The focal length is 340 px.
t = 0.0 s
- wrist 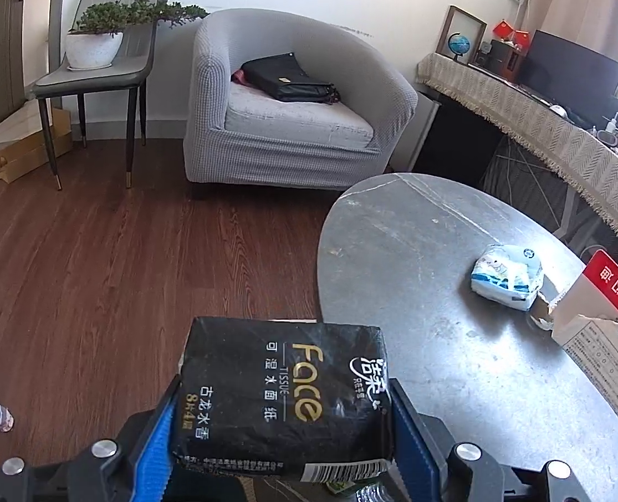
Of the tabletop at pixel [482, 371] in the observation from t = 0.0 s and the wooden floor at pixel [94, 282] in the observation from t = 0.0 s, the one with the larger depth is the wooden floor.
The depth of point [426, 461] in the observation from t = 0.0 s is 0.07 m.
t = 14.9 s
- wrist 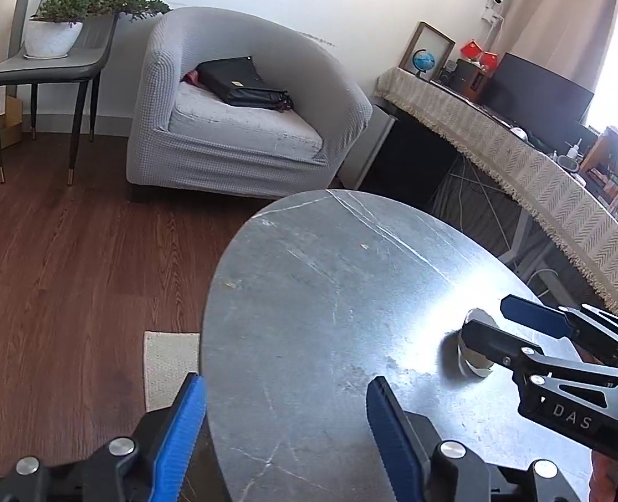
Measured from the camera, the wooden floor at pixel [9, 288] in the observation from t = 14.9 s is 0.60 m away.
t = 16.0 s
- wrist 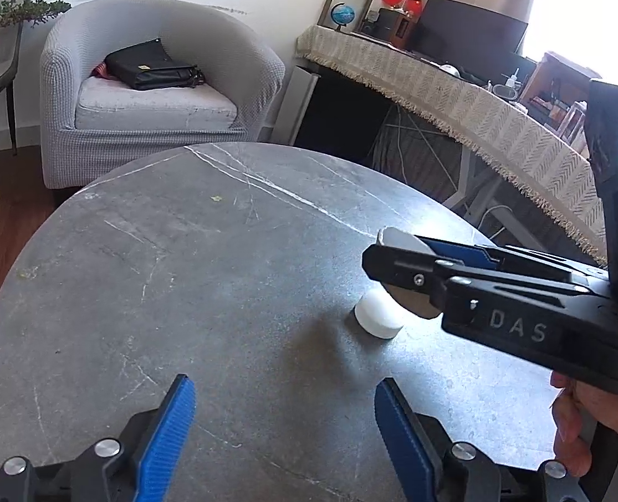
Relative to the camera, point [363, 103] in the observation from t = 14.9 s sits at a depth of 1.00 m.
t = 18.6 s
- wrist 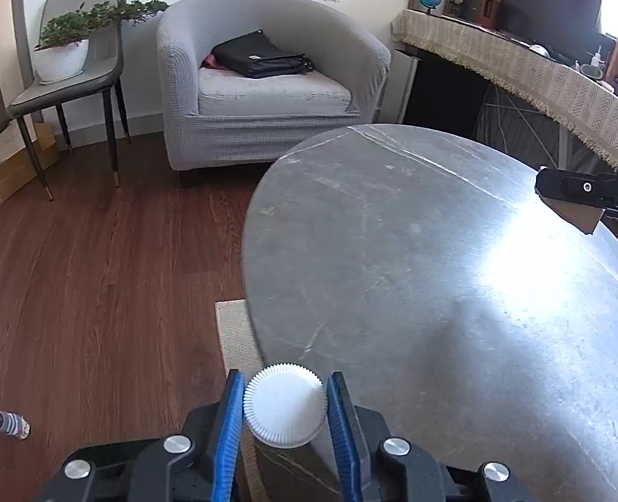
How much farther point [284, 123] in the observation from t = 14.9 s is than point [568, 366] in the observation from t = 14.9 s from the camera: 0.91 m.
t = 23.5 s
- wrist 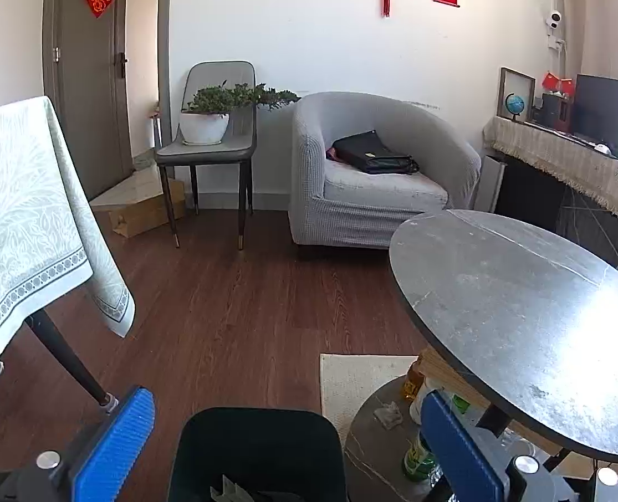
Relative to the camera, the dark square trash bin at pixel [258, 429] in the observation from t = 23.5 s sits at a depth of 0.46 m.
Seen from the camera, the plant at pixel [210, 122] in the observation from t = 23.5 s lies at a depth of 1.32 m.
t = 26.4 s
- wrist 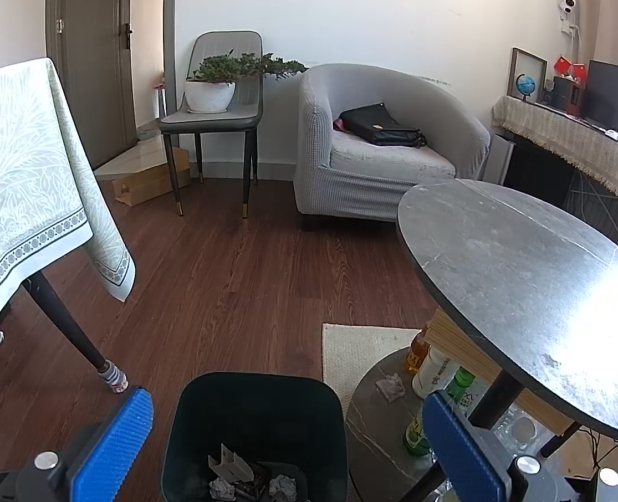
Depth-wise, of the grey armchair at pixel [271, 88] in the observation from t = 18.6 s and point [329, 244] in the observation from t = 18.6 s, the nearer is point [329, 244] in the observation from t = 18.6 s.
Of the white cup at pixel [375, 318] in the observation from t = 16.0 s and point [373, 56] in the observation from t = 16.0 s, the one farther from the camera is point [373, 56] in the observation from t = 16.0 s.
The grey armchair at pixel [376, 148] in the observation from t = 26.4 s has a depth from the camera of 1.22 m.
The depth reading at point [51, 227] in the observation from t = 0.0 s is 0.88 m.
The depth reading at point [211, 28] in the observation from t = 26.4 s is 1.41 m.
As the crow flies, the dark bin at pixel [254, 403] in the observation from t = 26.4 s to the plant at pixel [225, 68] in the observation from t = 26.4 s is 1.19 m.
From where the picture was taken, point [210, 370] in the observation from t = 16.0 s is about 0.14 m away.
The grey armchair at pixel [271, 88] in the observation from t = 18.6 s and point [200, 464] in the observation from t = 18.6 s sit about 1.04 m from each other.
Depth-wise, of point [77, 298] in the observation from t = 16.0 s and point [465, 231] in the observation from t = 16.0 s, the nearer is point [77, 298] in the observation from t = 16.0 s.
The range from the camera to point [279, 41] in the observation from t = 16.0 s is 1.41 m.
